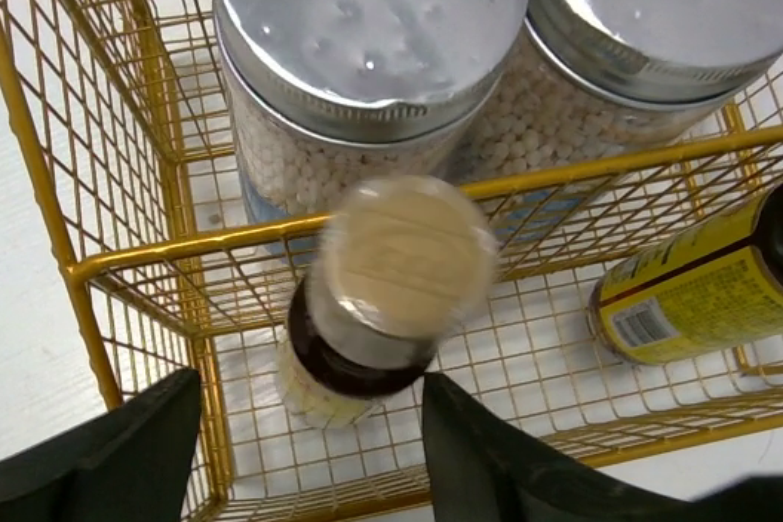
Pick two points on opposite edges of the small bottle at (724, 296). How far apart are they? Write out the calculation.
Actual size ≈ 3.7 cm
Opposite edges: (692, 229), (747, 341)
Size in the image = √((747 − 692)² + (341 − 229)²) = 125 px
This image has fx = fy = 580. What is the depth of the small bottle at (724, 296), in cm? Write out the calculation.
Distance = focal length × actual size / size in the image = 580 × 3.7 / 125 = 17.2 cm
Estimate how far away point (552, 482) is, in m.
0.077
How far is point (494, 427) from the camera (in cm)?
10.2
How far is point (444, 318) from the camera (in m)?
0.089
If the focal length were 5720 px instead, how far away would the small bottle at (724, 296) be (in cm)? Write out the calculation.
Distance = focal length × actual size / size in the image = 5720 × 3.7 / 125 = 169.3 cm
